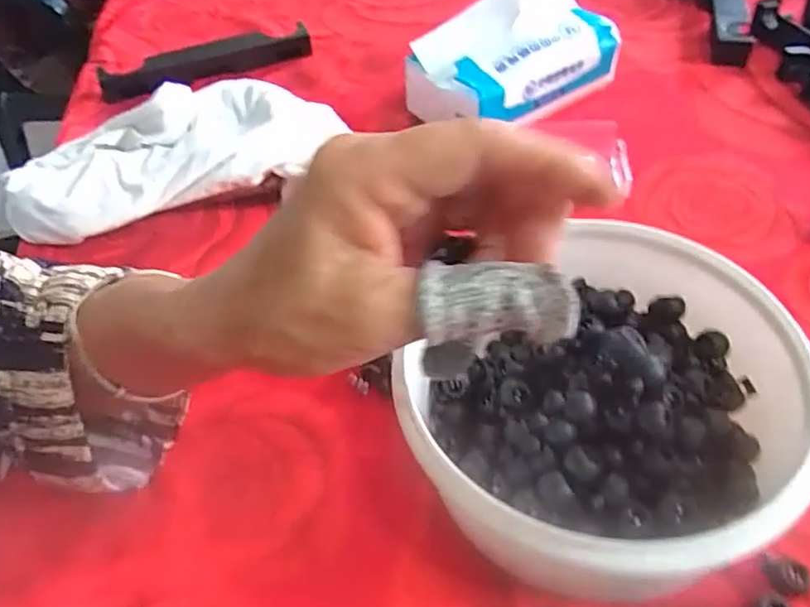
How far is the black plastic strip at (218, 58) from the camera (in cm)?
59.6
